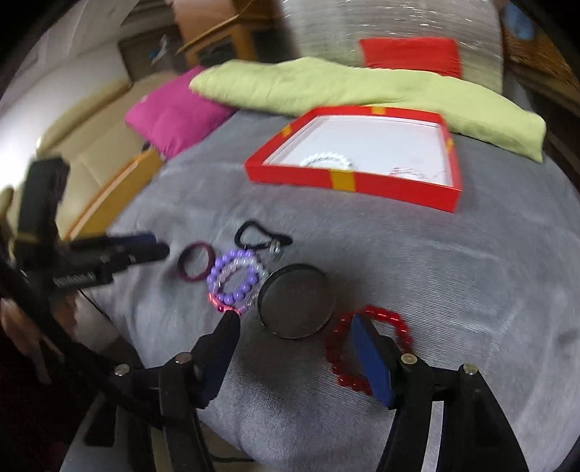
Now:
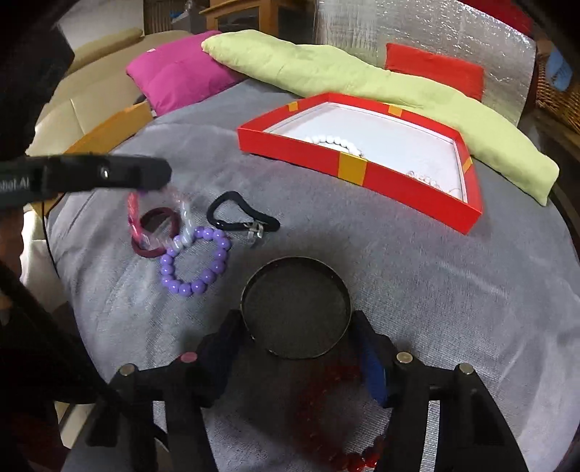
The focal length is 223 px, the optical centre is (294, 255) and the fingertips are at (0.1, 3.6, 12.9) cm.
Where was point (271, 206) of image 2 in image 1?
[284, 225]
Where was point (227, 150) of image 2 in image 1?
[239, 184]
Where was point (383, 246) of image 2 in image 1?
[376, 239]
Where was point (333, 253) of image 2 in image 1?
[336, 253]
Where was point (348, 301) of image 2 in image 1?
[350, 288]
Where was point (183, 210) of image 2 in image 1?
[214, 242]
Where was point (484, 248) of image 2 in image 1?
[471, 220]
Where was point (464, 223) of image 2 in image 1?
[448, 202]
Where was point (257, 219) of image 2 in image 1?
[274, 238]
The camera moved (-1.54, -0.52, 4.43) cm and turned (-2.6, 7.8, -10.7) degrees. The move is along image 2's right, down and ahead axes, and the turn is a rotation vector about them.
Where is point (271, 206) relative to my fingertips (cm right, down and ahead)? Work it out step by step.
Match in image 1: (284, 225)
Lens distortion: small
Corrected for the turn = (284, 225) rotated by (2.6, -7.8, 10.7) degrees = (260, 210)
Shift in x = 260 - 271 = -11 px
Pixels from centre = 260 - 294 = -34 px
Depth = (focal length · move right - pixels from centre · move ahead) / shift = (223 · (-1.54) - (-34) · 4.43) / (-11) = (-343.42 - (-150.62)) / (-11) = -192.8 / (-11) = 17.5 cm
Right of the camera = (x - centre x) · depth / focal length = (271 - 294) · 17.5 / 223 = -1.8 cm
Down from the camera = (y - centre y) · depth / focal length = (206 - 255) · 17.5 / 223 = -3.8 cm
From the fingertips = (right, down, depth) - fingertips = (-1.8, -3.8, 17.5) - (0.1, 3.6, 12.9) = (-1.9, -7.4, 4.6) cm
Between the fingers? no
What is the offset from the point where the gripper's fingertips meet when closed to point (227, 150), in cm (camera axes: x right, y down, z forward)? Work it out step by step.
Match in image 1: (239, 184)
Lens distortion: too large to triangulate
Estimated depth ≈ 24.6 cm
Right of the camera ≈ -8.3 cm
Down from the camera ≈ -13.1 cm
From the fingertips = (right, down, depth) - fingertips = (-8.3, -13.1, 24.6) - (0.1, 3.6, 12.9) = (-8.4, -16.7, 11.7) cm
Between the fingers? no
